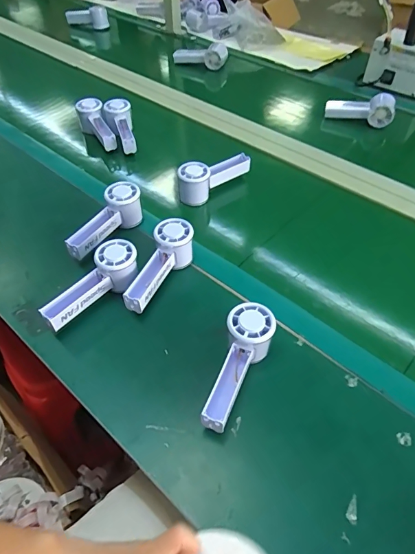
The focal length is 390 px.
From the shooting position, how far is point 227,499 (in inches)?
16.17

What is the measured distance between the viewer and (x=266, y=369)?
0.493 m

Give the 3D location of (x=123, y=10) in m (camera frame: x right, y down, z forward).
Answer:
(-0.344, -1.087, 1.599)

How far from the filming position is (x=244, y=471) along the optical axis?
42.3cm

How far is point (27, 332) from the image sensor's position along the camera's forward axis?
0.535 meters

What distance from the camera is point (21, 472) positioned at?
0.854m

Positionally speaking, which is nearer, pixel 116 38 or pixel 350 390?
pixel 350 390

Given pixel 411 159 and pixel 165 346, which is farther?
pixel 411 159

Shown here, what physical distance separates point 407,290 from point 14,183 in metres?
0.790

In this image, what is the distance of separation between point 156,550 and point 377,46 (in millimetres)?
1172

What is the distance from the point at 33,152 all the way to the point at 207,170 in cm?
41.3

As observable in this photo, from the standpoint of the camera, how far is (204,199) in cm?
72.3

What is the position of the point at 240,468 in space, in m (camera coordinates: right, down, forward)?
(0.035, 0.207, 0.425)

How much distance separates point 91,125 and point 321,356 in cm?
72.8

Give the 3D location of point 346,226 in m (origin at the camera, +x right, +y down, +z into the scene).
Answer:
(0.236, -0.086, 0.664)

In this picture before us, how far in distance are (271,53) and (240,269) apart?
36.04 inches

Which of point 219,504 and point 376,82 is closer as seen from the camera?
point 219,504

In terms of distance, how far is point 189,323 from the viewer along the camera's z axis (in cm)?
54.5

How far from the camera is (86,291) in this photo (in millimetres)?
533

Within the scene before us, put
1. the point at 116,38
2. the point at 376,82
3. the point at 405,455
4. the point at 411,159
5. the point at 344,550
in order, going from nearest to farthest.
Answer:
the point at 344,550, the point at 405,455, the point at 376,82, the point at 411,159, the point at 116,38

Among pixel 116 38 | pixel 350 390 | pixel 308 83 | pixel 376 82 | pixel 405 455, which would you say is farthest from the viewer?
pixel 116 38

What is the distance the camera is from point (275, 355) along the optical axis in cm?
50.6

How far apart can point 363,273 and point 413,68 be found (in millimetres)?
689
